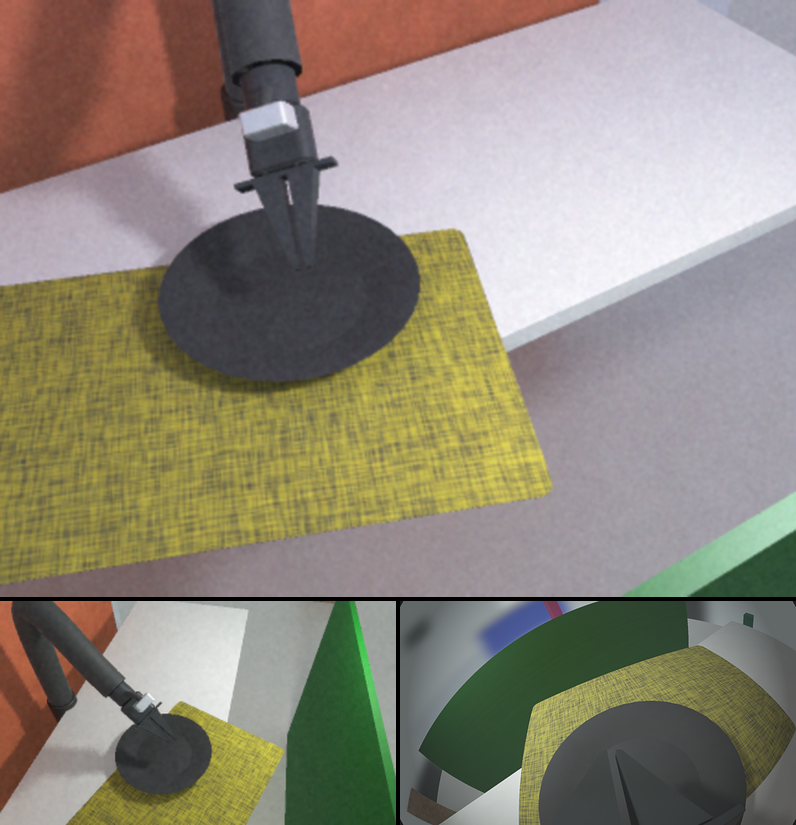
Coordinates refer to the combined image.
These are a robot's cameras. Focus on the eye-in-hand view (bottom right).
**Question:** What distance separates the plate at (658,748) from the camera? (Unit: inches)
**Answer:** 6.9 in from the camera.

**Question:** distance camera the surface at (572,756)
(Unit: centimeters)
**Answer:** It's 20.1 cm away.

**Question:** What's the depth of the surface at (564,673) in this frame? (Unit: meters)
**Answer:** Depth: 0.551 m.

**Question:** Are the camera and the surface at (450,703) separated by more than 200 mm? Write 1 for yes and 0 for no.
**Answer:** 1

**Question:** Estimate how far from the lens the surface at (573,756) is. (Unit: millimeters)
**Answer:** That's 202 mm.

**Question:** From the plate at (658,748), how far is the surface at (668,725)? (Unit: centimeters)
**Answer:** It's about 3.8 cm.

